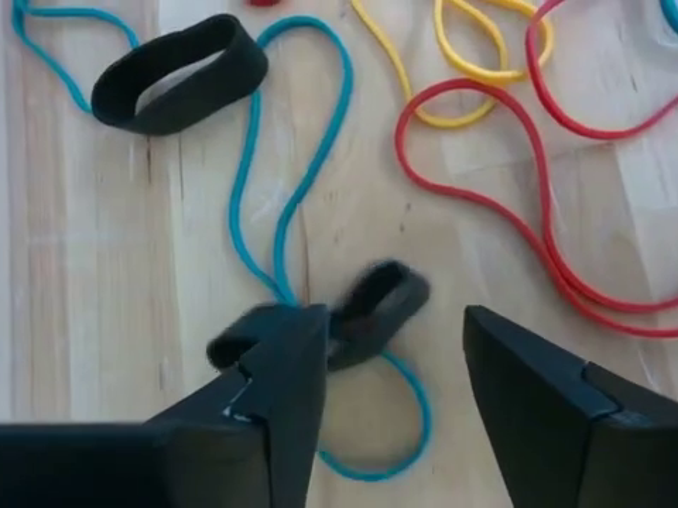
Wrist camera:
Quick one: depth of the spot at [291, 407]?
Approximately 7.3 centimetres

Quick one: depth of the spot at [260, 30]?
Approximately 15.3 centimetres

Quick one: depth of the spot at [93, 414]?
Approximately 15.4 centimetres

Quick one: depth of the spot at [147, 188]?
Approximately 15.9 centimetres

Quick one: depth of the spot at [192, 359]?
Approximately 14.5 centimetres

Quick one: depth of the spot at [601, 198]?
Approximately 11.4 centimetres

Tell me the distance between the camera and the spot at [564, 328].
Approximately 11.3 centimetres

